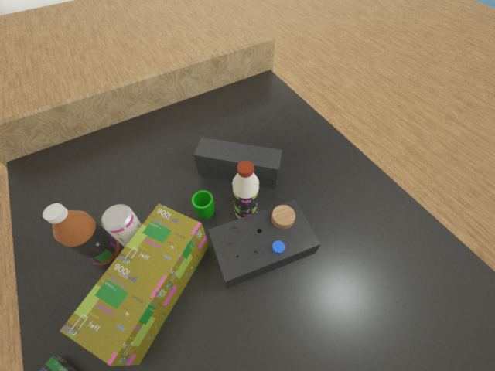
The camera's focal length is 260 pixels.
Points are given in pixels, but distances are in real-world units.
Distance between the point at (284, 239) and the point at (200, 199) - 21.4 cm
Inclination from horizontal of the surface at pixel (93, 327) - 0 deg
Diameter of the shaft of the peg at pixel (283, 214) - 4.7 cm
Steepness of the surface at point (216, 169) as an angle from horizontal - 90 deg
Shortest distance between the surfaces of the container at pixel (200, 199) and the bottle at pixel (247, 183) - 4.6 cm
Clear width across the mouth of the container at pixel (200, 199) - 3.8 cm
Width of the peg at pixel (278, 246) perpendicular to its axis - 2.4 cm
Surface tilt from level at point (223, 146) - 0 deg
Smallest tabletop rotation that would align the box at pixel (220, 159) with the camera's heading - 77 deg
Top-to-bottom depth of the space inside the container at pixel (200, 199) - 5.2 cm
